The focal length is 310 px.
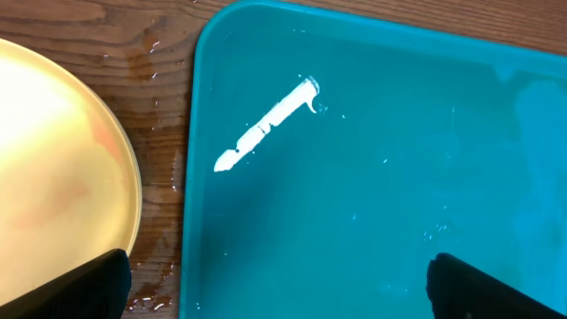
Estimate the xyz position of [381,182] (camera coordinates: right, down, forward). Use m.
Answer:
(0.084, 0.019, 0.264)

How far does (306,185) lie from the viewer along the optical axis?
9.68 inches

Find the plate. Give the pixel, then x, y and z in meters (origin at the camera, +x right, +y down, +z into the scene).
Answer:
(40, 175), at (-0.154, 0.010, 0.192)

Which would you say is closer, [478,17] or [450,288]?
[450,288]

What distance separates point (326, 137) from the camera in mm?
248

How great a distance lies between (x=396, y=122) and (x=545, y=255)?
0.735ft

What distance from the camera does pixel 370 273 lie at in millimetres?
265

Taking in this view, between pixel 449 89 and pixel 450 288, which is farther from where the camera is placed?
pixel 449 89

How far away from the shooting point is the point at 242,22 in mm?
217

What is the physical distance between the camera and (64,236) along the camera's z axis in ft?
0.647

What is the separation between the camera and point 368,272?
0.868ft

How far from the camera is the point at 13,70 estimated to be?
0.175 m

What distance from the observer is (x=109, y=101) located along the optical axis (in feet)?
0.678

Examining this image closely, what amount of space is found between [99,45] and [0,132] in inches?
3.15

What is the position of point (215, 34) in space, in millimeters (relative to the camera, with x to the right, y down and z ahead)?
(-46, -85, 209)

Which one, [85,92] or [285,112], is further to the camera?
[285,112]

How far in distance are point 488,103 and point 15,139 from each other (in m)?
0.374

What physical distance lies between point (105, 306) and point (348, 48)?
23.3 centimetres
